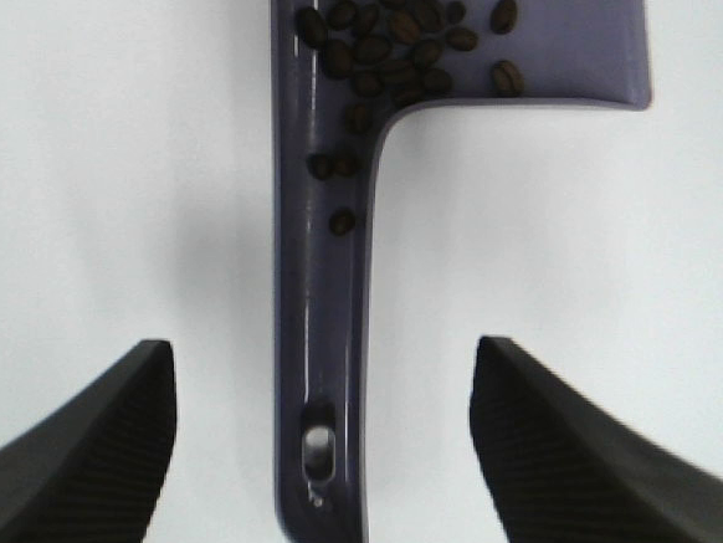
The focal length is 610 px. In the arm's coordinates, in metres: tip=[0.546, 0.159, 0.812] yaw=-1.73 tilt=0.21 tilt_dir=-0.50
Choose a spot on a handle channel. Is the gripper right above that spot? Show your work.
Handle channel: pixel (319, 324)
Spot straight below the gripper: (300, 273)
Offset right in the picture ≈ 0.007 m
Offset up in the picture ≈ -0.017 m
Picture right, in the arm's axes = (cos(yaw), sin(yaw)) = (cos(-1.73), sin(-1.73)) = (-0.159, -0.987)
Picture up, in the arm's axes = (-sin(yaw), cos(yaw)) = (0.987, -0.159)
Move = offset right · picture right + offset up · picture up = 0.007 · (-0.159, -0.987) + (-0.017) · (0.987, -0.159) = (-0.018, -0.004) m
Goal = tip + move = (0.546, 0.159) + (-0.018, -0.004) = (0.528, 0.155) m
Length of the move = √((-0.018)² + (-0.004)²) = 0.018 m
Lined up (within 0.02 m)? 0.018 < 0.02, so yes
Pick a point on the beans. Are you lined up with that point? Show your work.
Beans: pixel (401, 25)
Spot straight below the gripper: (300, 273)
Offset right in the picture ≈ 0.030 m
Offset up in the picture ≈ 0.080 m
Picture right, in the arm's axes = (cos(yaw), sin(yaw)) = (cos(-1.73), sin(-1.73)) = (-0.159, -0.987)
Picture up, in the arm's axes = (-sin(yaw), cos(yaw)) = (0.987, -0.159)
Move = offset right · picture right + offset up · picture up = 0.030 · (-0.159, -0.987) + 0.080 · (0.987, -0.159) = (0.074, -0.042) m
Goal = tip + move = (0.546, 0.159) + (0.074, -0.042) = (0.620, 0.117) m
Length of the move = √(0.074² + (-0.042)²) = 0.085 m
Lined up (within 0.02 m)? 0.085 ≥ 0.02, so no
